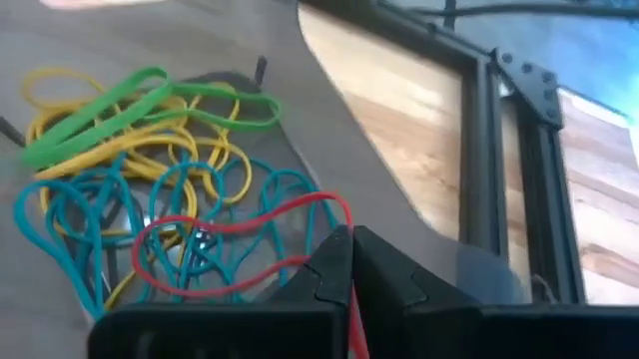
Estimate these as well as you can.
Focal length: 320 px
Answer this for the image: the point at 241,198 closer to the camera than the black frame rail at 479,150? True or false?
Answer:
True.
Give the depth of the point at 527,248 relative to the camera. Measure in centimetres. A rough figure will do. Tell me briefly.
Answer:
Looks like 22 cm.
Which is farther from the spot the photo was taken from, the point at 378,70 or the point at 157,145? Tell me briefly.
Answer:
The point at 378,70, it's more distant.
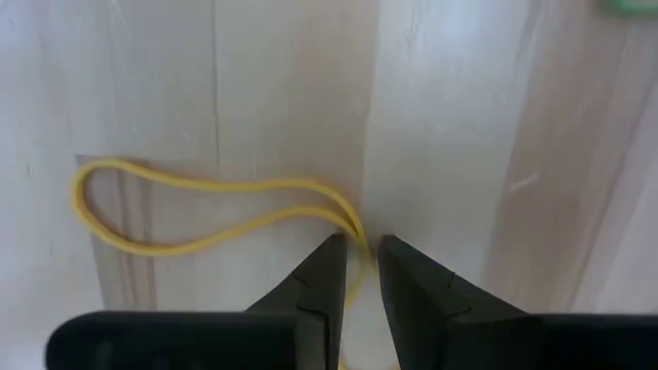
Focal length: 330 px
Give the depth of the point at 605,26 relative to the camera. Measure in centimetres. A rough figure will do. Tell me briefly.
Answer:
Looks like 9 cm.
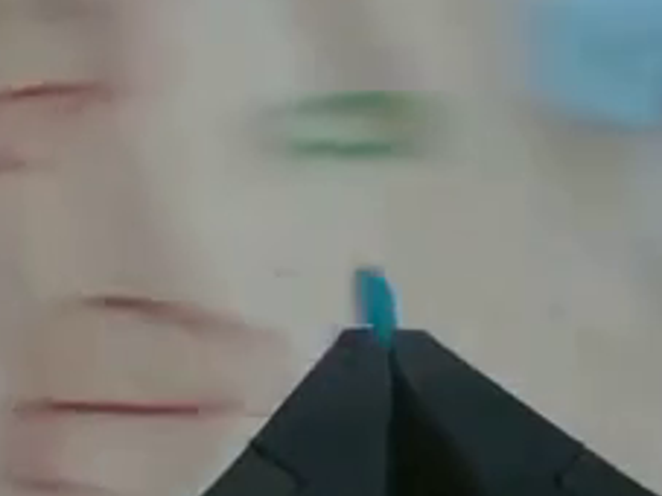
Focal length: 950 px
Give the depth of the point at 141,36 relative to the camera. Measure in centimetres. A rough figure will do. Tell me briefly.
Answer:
Looks like 41 cm.
